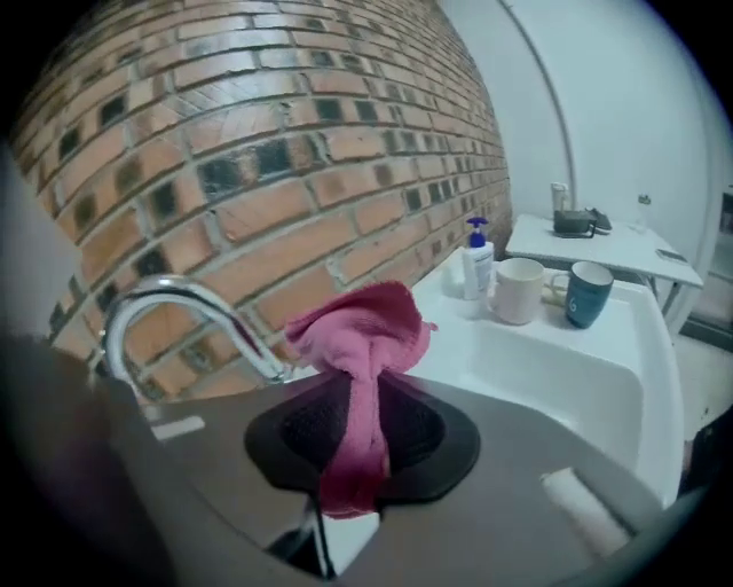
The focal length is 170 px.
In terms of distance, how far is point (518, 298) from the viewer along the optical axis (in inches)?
8.82

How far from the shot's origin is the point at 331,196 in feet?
0.748

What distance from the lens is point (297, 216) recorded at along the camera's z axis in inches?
8.15

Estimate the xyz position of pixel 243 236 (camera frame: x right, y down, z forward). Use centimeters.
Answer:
(-14.7, -6.3, 17.4)

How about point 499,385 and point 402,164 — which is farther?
point 402,164

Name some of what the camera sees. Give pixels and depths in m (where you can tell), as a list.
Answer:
- soap bottle [478, 260]: 0.296 m
- cloth [362, 334]
- white mug [519, 289]: 0.217 m
- teal mug [588, 291]

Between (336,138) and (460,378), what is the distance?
427 millimetres

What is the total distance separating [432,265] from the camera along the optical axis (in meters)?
0.403

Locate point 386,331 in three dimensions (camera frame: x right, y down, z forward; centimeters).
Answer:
(1.1, 2.5, 10.2)

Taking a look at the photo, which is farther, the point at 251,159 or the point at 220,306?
the point at 251,159

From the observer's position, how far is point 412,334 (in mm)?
101

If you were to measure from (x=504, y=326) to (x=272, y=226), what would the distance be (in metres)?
0.391

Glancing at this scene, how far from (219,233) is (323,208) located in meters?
0.137

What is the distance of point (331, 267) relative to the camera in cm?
25.2

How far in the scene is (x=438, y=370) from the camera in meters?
0.252

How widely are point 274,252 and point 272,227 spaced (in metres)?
0.032

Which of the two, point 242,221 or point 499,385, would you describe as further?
point 499,385

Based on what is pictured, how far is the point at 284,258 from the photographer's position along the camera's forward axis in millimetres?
209
